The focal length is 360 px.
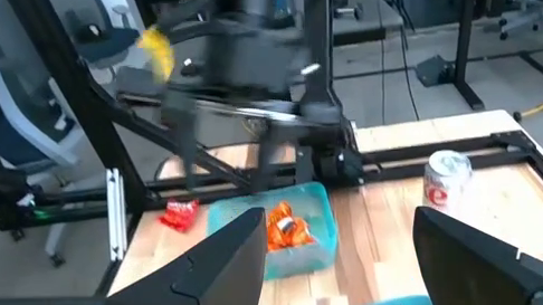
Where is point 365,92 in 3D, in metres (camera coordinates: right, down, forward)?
(0.716, -0.454, 2.686)

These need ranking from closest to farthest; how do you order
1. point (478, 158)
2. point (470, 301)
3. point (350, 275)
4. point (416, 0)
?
point (470, 301), point (350, 275), point (478, 158), point (416, 0)

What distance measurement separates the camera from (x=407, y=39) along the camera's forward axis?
3379mm

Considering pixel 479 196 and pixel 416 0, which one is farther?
pixel 416 0

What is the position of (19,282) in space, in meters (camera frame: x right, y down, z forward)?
(-1.154, 0.600, 1.782)

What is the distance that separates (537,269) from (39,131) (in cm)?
183.2

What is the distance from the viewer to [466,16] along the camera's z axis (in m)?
2.274

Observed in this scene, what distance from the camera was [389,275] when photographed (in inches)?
19.45

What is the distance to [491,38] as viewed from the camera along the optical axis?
306.5 cm

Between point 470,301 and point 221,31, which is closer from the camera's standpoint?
point 470,301

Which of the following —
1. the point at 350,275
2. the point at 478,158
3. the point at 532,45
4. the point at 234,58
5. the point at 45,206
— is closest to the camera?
the point at 234,58

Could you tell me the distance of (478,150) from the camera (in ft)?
2.154

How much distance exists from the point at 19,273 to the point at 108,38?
1871 mm

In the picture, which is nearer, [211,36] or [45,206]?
[211,36]

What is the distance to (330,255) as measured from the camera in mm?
509

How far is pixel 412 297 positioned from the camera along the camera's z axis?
37.7cm

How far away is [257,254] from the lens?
0.302 ft

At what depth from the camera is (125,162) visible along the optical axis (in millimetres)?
650

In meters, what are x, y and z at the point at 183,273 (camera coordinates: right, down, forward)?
(-0.016, 0.022, 0.067)

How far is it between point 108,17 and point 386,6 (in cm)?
275.4

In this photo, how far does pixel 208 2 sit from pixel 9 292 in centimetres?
199.0

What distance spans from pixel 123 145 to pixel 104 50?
259.6 centimetres

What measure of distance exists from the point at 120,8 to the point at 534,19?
11.752ft
